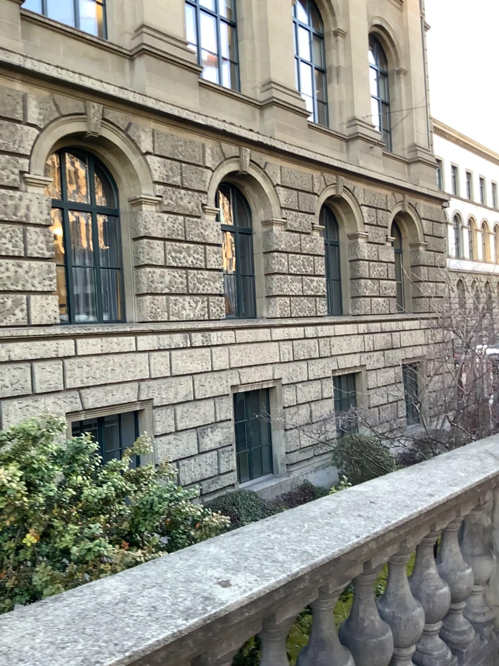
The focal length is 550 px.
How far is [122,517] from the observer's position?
227cm

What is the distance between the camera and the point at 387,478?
2.35m

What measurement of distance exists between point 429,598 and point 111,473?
4.87ft

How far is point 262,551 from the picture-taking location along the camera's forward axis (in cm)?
151

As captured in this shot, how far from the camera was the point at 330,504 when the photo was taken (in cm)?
192

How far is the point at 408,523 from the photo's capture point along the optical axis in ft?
6.57

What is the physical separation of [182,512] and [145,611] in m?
1.27

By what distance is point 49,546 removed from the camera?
2.01 m

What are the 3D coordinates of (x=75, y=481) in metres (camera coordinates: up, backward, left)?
(-0.62, -2.19, 0.69)

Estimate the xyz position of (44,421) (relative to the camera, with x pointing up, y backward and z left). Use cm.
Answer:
(-39, -223, 83)

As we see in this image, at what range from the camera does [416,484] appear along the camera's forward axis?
221 centimetres

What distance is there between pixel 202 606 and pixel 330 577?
0.64 m

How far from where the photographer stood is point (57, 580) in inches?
76.8

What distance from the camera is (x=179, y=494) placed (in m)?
2.46

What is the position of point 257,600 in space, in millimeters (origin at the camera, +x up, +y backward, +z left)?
(-704, -1407, -23)
